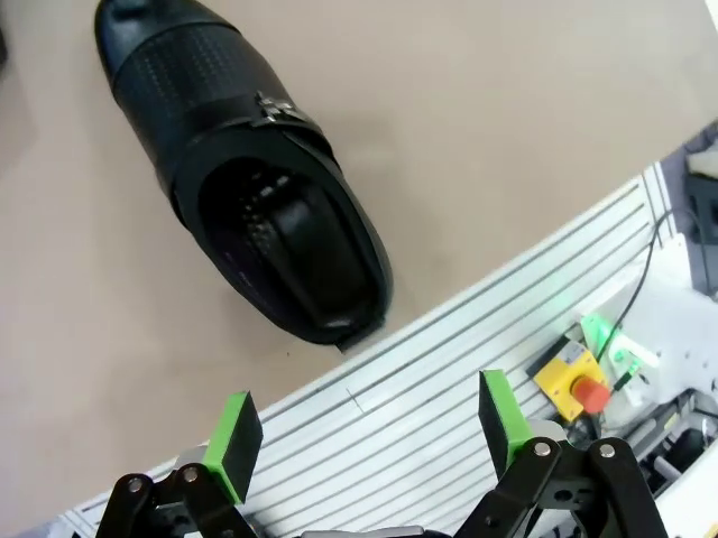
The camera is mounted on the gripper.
Q1. Give me the range from the camera to the spot at pixel (270, 86). Roughly is fine.
A1. around 19 centimeters

Q2. Given the spot at pixel (461, 36) and the spot at pixel (545, 434), return the one farther from the camera.
A2. the spot at pixel (461, 36)

Q3. Give the depth of the spot at pixel (563, 37) relative to the camera. Roughly is fine.
A3. around 26 centimeters

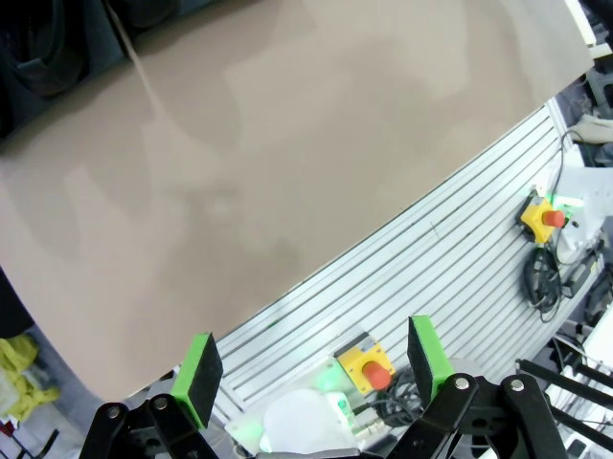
Q4. Give me the range from the camera to the slotted aluminium panel at (450, 259). Roughly is fine.
A4. around 65 centimeters

Q5. Given the spot at pixel (324, 41) and the spot at pixel (510, 70), return the one farther from the camera.
A5. the spot at pixel (510, 70)

Q6. Give the depth of the spot at pixel (489, 231) relative to the camera. Roughly is fine.
A6. around 67 centimeters

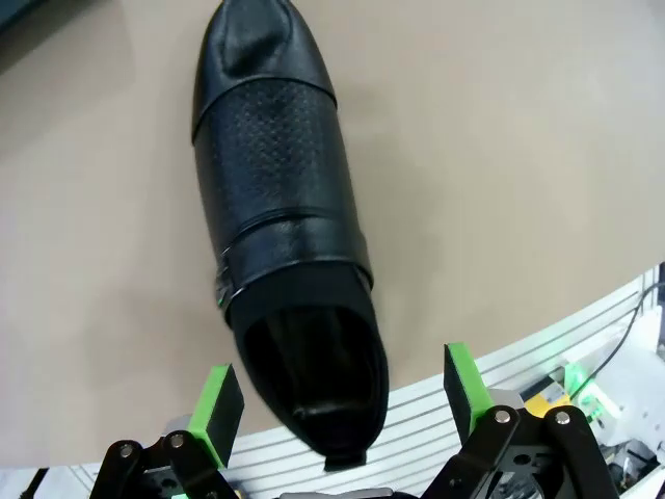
Q7. Give me the range from the camera to the shoe at (280, 229). Roughly is fine.
A7. around 16 centimeters

Q8. Given the spot at pixel (574, 169) and the spot at pixel (125, 172), return the one farther from the camera.
A8. the spot at pixel (574, 169)

Q9. Give the depth of the spot at pixel (433, 219) relative to the camera. Roughly is fine.
A9. around 25 centimeters

